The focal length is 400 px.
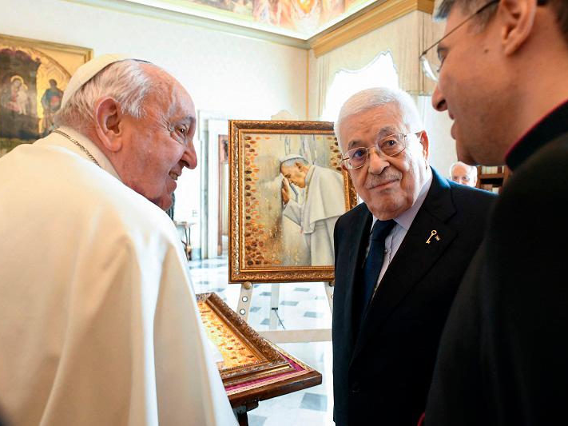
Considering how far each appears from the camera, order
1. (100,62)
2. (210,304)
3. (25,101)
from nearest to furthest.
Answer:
(100,62), (210,304), (25,101)

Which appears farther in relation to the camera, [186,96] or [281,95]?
[281,95]

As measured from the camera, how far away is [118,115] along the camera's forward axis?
57.5 inches

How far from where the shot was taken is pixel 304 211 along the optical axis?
3870mm

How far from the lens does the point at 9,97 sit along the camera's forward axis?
733 cm

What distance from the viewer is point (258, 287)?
7.80m

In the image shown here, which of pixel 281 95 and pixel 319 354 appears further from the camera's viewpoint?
pixel 281 95

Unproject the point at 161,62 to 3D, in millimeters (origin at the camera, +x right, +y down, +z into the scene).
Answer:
(-2742, -3366, 8816)

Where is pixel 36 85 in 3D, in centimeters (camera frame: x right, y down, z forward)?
(-475, -243, 746)

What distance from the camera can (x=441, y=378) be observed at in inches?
25.5

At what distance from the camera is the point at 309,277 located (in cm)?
367

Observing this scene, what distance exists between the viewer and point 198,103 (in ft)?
30.8

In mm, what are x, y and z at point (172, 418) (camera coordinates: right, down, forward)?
(-294, 543, 1042)

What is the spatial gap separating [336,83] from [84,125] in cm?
897

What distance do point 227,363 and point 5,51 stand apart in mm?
8236

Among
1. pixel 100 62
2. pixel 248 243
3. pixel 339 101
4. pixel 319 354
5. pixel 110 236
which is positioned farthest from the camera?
pixel 339 101

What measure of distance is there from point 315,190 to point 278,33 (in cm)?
747

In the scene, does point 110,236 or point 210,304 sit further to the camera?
point 210,304

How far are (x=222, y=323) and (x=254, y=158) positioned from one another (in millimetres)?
1960

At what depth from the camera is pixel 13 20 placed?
7.39 m

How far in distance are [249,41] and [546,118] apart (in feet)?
33.5

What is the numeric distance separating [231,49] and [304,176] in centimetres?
690

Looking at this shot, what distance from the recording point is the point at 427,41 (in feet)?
24.8
